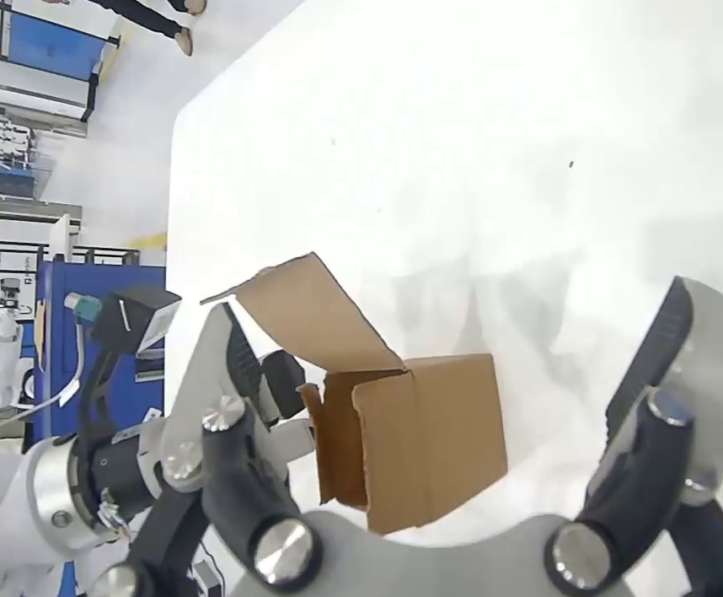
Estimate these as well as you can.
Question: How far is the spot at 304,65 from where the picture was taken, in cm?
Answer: 45.0 cm

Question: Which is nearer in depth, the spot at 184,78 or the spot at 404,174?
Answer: The spot at 404,174

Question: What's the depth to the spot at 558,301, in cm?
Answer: 23.1 cm

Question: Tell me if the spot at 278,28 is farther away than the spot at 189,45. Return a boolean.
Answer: False

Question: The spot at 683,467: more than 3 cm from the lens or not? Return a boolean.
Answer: True

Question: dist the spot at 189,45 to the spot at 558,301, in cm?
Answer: 326.6 cm

